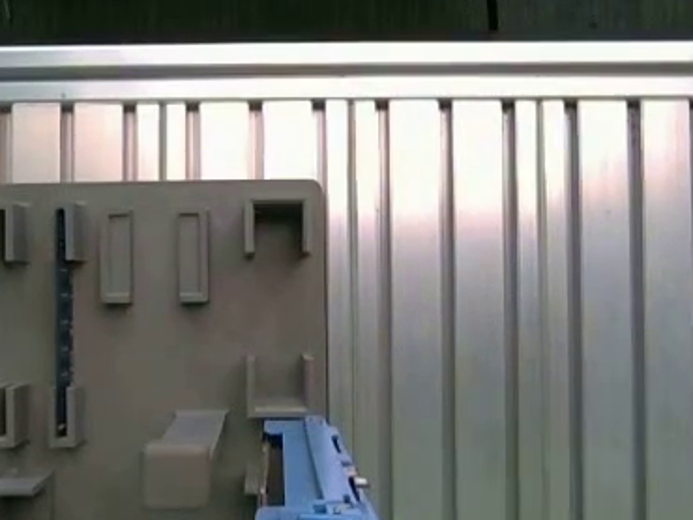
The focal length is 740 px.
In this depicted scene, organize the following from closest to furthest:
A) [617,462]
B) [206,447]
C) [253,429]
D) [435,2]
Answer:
1. [206,447]
2. [253,429]
3. [617,462]
4. [435,2]

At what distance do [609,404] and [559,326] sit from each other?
5.8cm

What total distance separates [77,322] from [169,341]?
57 mm

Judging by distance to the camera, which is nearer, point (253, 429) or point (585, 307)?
point (253, 429)

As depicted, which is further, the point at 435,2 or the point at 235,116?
the point at 435,2

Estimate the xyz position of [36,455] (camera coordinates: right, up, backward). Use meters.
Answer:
(-0.187, -0.119, -0.429)

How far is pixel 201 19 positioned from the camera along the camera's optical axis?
4.178ft

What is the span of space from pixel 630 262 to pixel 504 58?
150 mm

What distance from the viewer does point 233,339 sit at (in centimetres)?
44.5

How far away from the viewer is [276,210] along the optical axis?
440mm

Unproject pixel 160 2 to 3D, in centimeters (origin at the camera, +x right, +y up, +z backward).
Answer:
(-32.4, 44.8, -126.9)

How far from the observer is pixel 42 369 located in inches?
17.03

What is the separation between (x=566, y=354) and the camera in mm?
475

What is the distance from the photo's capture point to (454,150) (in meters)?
0.475

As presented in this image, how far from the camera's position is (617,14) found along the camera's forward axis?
52.98 inches

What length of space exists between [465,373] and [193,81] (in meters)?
0.249

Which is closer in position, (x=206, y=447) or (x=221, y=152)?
(x=206, y=447)

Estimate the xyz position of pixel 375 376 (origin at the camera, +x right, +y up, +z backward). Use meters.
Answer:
(0.017, -0.073, -0.463)

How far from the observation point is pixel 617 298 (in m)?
0.480

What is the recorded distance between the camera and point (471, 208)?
0.474 m

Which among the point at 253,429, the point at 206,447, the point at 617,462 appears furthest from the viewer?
the point at 617,462

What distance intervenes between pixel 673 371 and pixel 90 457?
364 millimetres

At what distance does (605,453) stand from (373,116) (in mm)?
255
